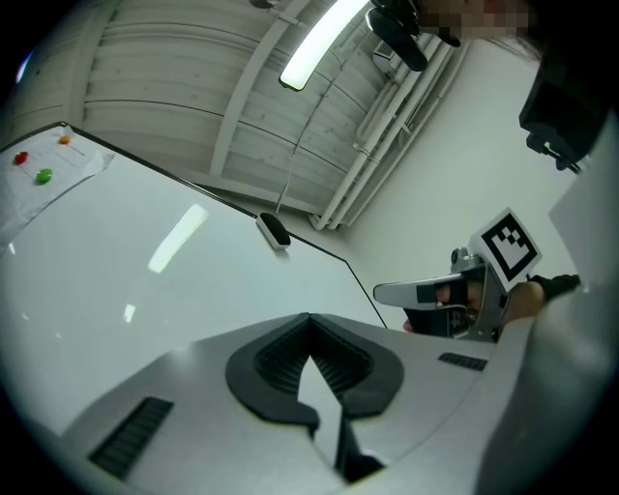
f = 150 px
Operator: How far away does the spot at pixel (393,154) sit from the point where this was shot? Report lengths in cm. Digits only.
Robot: 142
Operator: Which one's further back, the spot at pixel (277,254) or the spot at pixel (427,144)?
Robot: spot at pixel (427,144)
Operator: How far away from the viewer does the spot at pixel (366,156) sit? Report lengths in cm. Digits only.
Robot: 121
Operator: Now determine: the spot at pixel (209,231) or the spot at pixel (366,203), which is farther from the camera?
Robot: spot at pixel (366,203)
